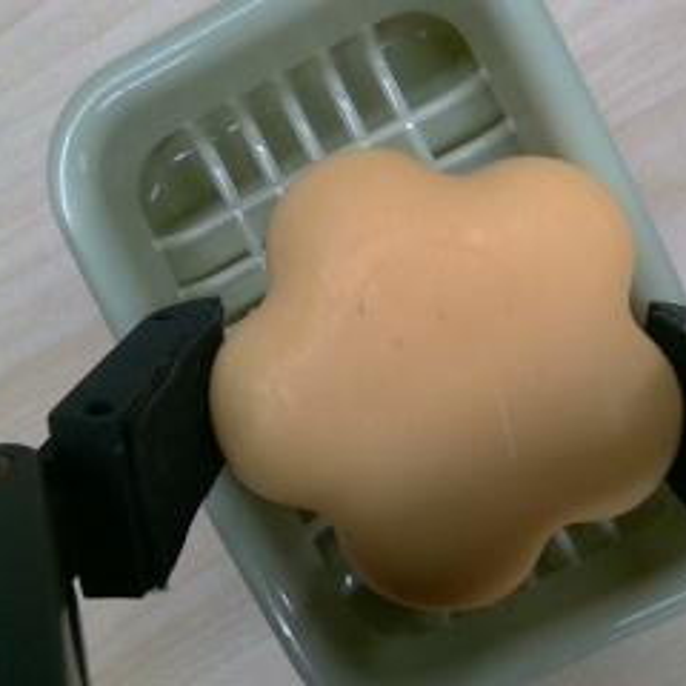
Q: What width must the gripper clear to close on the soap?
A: 2.4 inches.
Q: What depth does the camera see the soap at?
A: 3.0 inches.
